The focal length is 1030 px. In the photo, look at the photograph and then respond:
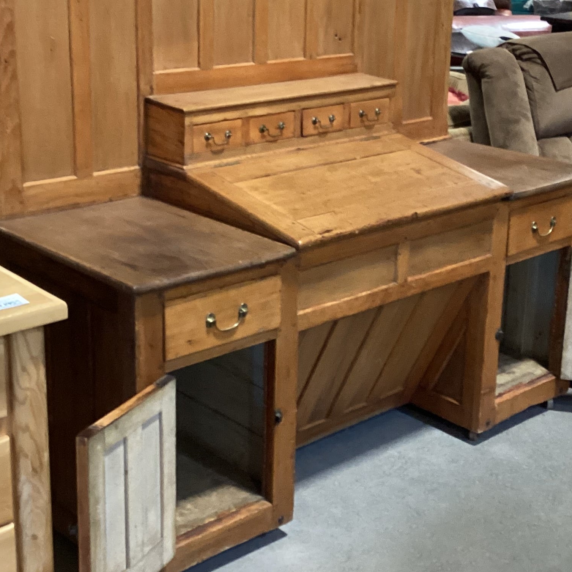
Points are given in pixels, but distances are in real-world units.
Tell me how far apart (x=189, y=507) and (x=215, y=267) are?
0.66 m

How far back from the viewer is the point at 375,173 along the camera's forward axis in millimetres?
2651

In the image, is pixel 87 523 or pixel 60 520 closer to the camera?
pixel 87 523

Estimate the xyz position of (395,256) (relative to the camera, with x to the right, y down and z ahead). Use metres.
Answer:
(0.27, -0.07, 2.55)

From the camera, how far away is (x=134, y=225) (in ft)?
7.86

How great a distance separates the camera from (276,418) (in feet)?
7.96

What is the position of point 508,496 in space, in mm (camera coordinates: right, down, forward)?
(604, 569, 2786)

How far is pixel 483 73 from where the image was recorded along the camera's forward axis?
326cm

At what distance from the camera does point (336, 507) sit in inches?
107

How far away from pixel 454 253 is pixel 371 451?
66cm

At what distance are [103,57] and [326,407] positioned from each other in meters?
1.18

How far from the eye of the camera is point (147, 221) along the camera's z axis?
2.42m

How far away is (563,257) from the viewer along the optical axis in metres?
3.13

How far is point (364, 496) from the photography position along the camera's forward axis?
2767 millimetres

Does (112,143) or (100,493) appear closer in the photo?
(100,493)

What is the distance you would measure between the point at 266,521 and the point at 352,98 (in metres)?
1.12

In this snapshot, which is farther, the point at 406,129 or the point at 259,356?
the point at 406,129

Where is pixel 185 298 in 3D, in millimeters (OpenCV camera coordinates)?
(-206, 25, 2132)

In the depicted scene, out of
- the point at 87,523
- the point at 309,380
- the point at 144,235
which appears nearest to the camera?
the point at 87,523

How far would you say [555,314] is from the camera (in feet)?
10.5

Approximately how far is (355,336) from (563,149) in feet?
3.79

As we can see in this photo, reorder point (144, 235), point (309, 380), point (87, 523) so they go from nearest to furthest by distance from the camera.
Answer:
point (87, 523) → point (144, 235) → point (309, 380)

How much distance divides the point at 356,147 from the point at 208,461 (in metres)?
0.91
